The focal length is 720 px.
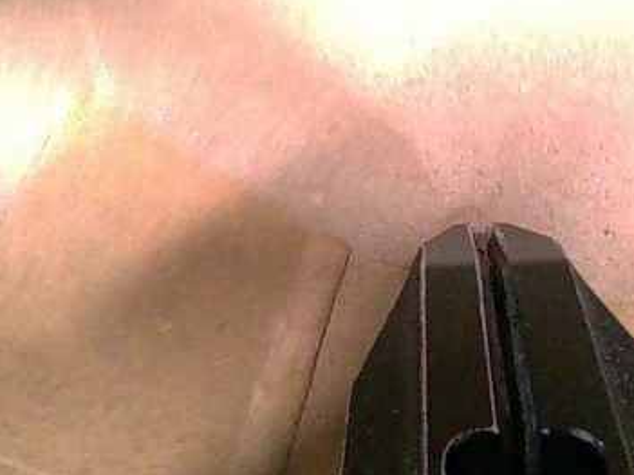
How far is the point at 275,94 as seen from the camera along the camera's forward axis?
0.382 feet

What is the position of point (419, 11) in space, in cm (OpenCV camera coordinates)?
(1.8, -3.9, 12.0)

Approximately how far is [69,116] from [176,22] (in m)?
0.024

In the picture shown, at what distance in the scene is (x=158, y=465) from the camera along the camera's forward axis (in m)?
0.092

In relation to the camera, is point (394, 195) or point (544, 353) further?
point (394, 195)

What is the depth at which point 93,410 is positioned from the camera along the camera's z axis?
9.4 centimetres

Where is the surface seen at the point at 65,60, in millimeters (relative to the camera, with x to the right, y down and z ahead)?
(-39, -28, 114)

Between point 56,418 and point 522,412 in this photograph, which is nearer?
point 522,412

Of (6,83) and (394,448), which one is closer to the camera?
(394,448)

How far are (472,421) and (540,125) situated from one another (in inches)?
2.56

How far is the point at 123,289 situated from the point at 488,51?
7.0 cm

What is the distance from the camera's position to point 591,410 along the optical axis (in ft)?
0.207

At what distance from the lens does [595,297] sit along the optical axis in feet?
0.251

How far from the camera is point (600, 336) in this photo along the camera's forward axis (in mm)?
71

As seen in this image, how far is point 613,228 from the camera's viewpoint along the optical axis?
109 mm

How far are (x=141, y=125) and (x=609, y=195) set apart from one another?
0.246 feet

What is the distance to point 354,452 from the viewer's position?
6.4 cm

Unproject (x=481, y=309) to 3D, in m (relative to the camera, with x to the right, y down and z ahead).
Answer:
(0.018, 0.008, 0.077)

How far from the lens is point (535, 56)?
11.7 centimetres

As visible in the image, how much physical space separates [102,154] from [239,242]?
25 mm
